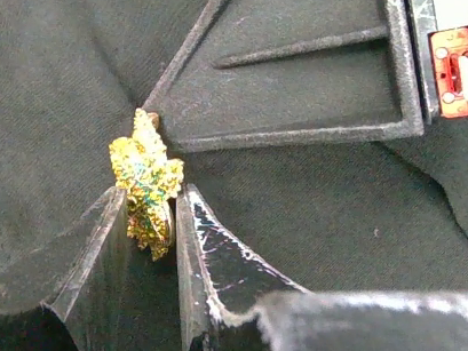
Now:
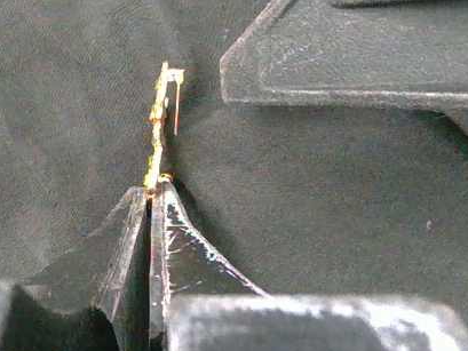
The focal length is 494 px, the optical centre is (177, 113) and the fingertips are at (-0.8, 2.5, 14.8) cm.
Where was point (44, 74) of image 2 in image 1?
out of view
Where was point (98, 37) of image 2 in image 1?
[30, 79]
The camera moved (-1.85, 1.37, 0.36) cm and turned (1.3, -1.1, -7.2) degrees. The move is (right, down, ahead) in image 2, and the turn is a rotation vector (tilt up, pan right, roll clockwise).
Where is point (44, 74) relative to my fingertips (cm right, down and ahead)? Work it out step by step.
In image 1: out of view, so can't triangulate
Depth by eye ≈ 16.4 cm
Right of the camera = (x - centre x) × depth / focal length = (44 - 177) × 16.4 / 494 = -4.4 cm
Down from the camera = (y - centre y) × depth / focal length = (74 - 113) × 16.4 / 494 = -1.3 cm
Offset = (right, down, depth) - fingertips = (-4.4, -1.3, 16.4) - (-0.8, 2.5, 14.8) = (-3.6, -3.8, 1.6) cm
Between the fingers? no
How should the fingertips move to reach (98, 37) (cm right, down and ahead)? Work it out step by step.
In image 1: (30, 79)
Lens distortion: small
Corrected for the turn = (30, 79) rotated by (-1.3, 1.1, 7.2) degrees = (45, 73)
Disparity in x = 45 - 98 = -53 px
Pixels from centre = 45 - 177 = -132 px
Depth = (focal length × move right - pixels from centre × move ahead) / disparity = (494 × (-1.85) - (-132) × 0.36) / (-53) = (-913.9 - (-47.52)) / (-53) = -866.38 / (-53) = 16.3 cm
Right of the camera = (x - centre x) × depth / focal length = (98 - 177) × 16.3 / 494 = -2.6 cm
Down from the camera = (y - centre y) × depth / focal length = (37 - 113) × 16.3 / 494 = -2.5 cm
Offset = (right, down, depth) - fingertips = (-2.6, -2.5, 16.3) - (-0.8, 2.5, 14.8) = (-1.8, -5.0, 1.5) cm
Between the fingers? no
